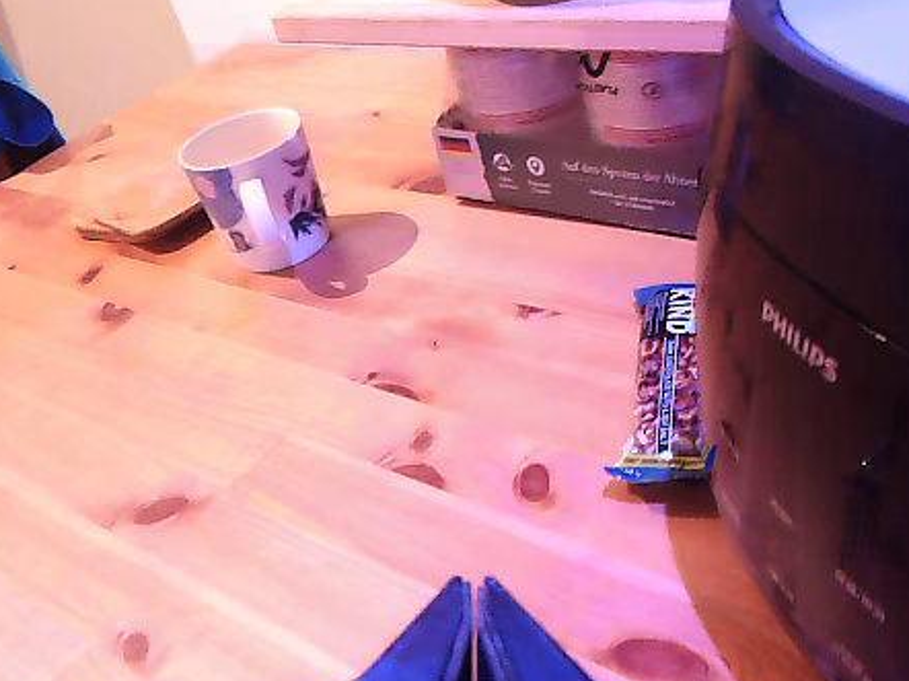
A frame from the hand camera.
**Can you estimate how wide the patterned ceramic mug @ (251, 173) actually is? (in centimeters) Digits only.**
7.5

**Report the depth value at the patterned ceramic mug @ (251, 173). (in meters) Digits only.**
0.586

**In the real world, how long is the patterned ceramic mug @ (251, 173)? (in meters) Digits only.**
0.111

